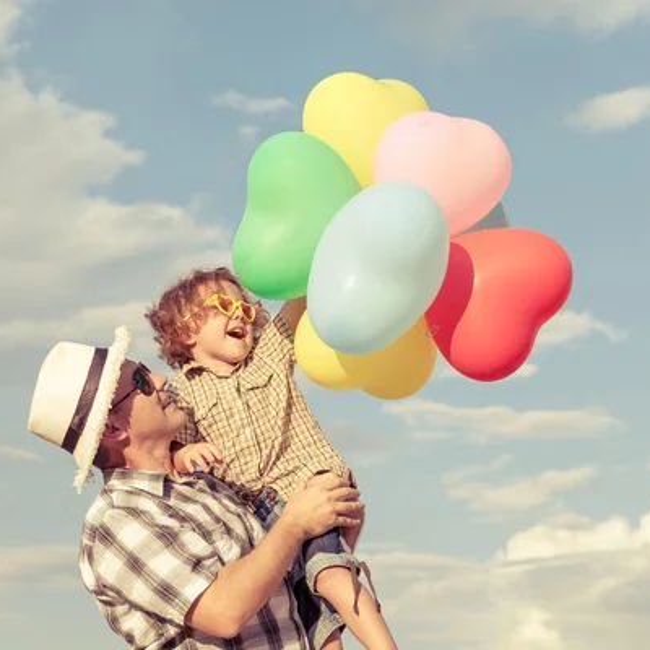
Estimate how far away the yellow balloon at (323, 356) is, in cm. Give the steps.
Edge pixels: (303, 313), (357, 389)
Real span ≈ 35.8 cm
Span in pixels = √((357 - 303)² + (389 - 313)²) = 93 px
Focal length ≈ 1200 px
Depth = focal length × real span / span in pixels = 1200 × 35.8 / 93 = 461.9 cm
